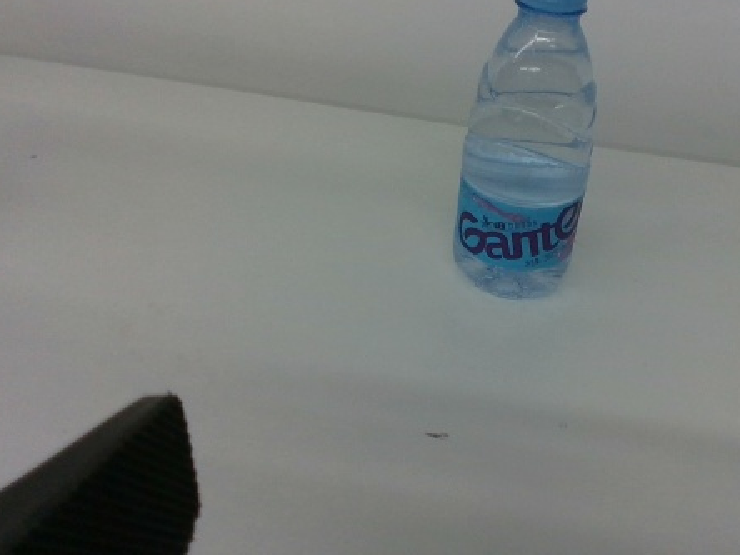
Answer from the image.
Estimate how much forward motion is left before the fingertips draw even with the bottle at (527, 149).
Approx. 0.24 meters.

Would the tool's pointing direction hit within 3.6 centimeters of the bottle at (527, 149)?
Yep.

